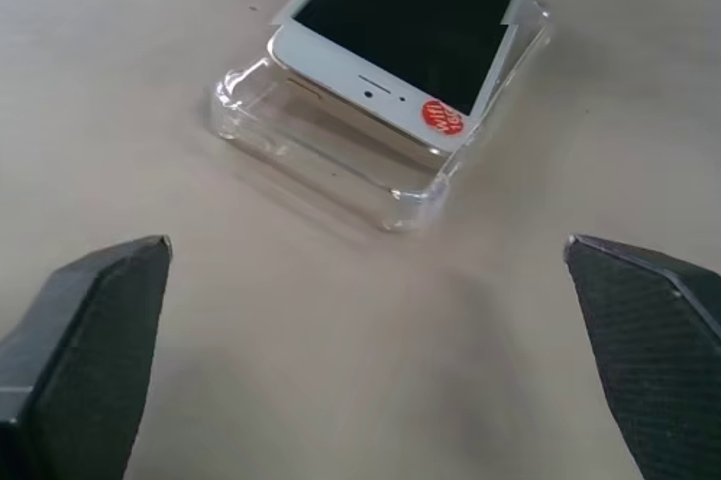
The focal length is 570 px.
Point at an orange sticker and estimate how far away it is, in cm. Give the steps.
Pixel: (439, 116)
Endpoints: (423, 106), (462, 130)
Apparent size = sqrt((462 - 423)^2 + (130 - 106)^2) = 46 px
Real size ≈ 1.2 cm
Depth = focal length * real size / apparent size = 570 * 1.2 / 46 = 14.9 cm
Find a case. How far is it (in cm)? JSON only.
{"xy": [394, 187], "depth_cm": 14.2}
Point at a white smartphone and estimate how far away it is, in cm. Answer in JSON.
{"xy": [400, 28], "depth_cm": 16.1}
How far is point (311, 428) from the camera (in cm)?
10.0
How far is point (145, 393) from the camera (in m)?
0.080
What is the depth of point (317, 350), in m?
0.112
